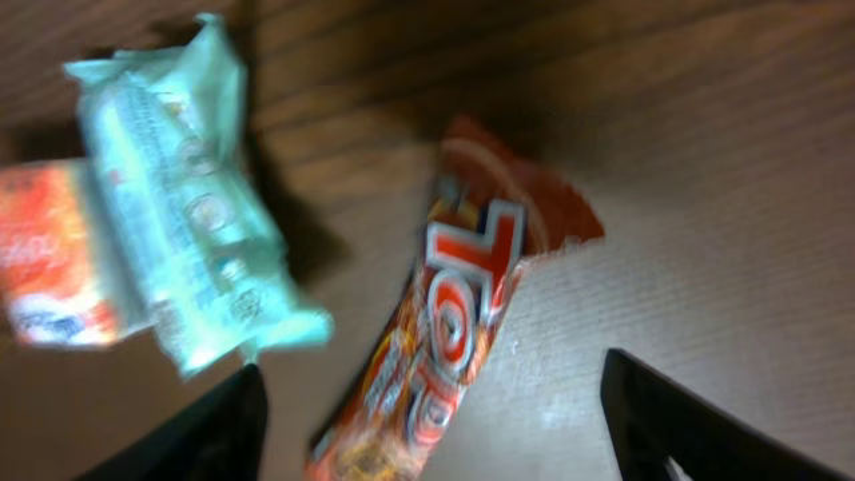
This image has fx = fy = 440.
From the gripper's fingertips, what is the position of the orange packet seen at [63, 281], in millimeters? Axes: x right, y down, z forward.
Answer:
(-139, -18, 71)
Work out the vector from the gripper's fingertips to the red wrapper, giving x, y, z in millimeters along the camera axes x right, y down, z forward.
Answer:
(21, -40, 10)
